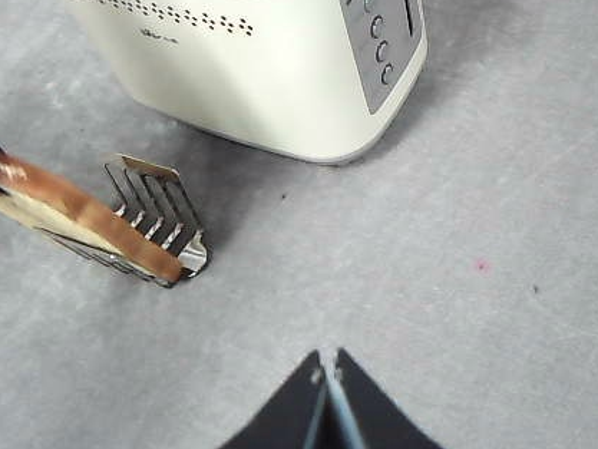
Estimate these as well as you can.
1. The slice seen at (73, 210) and the surface at (463, 154): which of them is farther from the lens?
the surface at (463, 154)
2. How far away does the toaster seen at (244, 16) sit from the point where this was shot?
36.7 centimetres
3. Quick one: the surface at (148, 267) nearer the lens than the rack seen at (154, 221)?
yes
4. i need the depth for the surface at (10, 92)
64.3 centimetres
5. Kindly provide the distance between the rack seen at (154, 221) and the surface at (148, 267).
8.2 centimetres
6. So how far away from us is the surface at (126, 82) in this picture?
53.3 centimetres
7. Tell me the distance from the viewpoint to the surface at (397, 68).
45.3 centimetres
